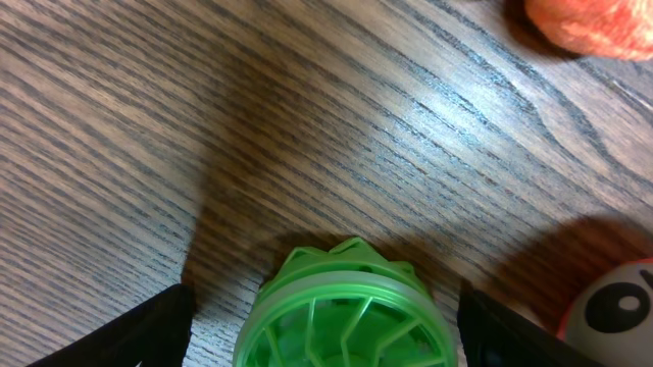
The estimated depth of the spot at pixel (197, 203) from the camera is 8.9 centimetres.
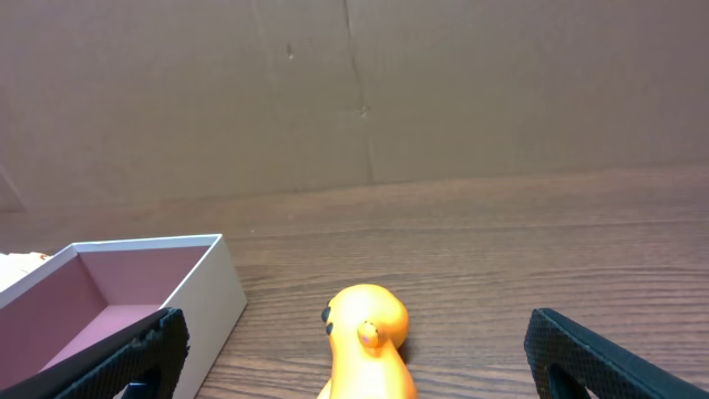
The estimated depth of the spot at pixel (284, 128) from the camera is 61.9 centimetres.
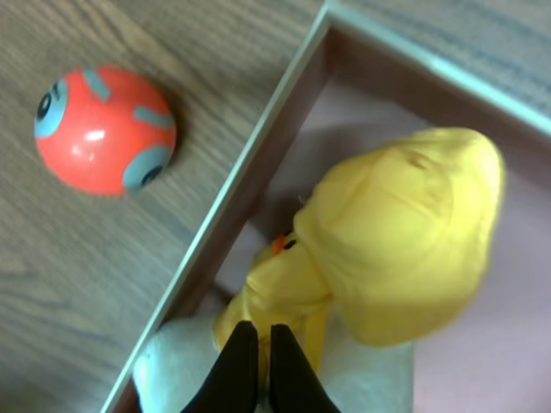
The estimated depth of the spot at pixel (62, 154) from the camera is 14.6 centimetres.
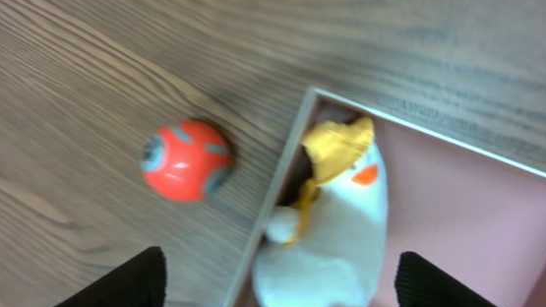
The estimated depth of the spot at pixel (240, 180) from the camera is 25.6 centimetres.
